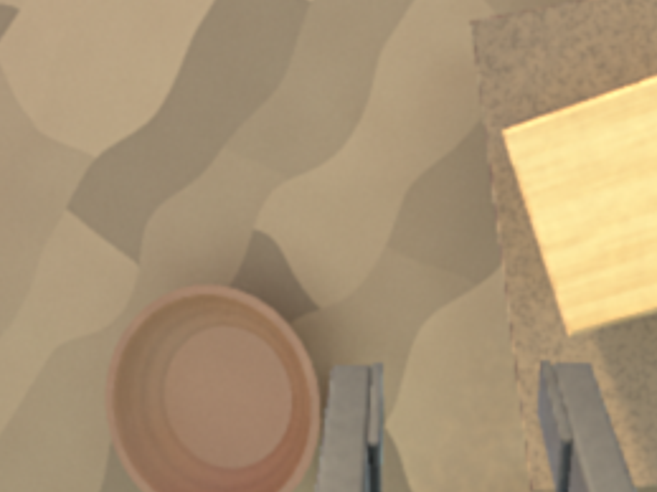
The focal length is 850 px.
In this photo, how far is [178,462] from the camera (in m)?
0.290

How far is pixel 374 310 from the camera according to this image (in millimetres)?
270

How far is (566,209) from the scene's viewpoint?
166 millimetres

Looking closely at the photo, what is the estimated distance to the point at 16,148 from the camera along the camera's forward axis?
0.318 m

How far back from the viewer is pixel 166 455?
0.291m

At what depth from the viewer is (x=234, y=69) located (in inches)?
11.21

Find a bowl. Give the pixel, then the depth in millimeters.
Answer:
[211,404], 288 millimeters
